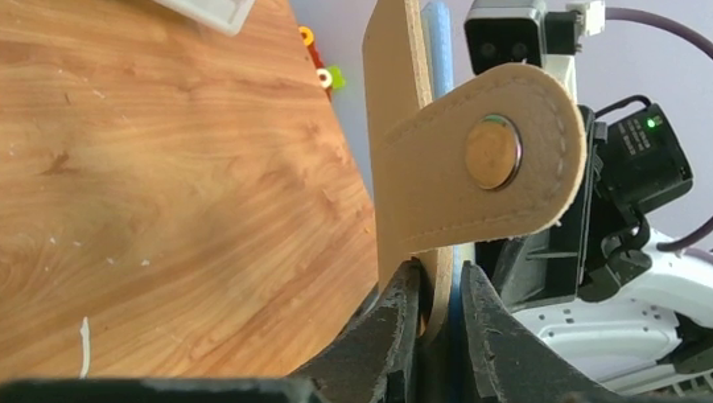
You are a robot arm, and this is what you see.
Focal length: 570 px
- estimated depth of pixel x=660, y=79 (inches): 28.4
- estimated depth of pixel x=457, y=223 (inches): 4.4
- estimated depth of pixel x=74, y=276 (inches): 12.2
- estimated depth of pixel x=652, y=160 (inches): 13.2
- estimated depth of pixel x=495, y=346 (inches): 3.5
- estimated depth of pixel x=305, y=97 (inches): 28.4
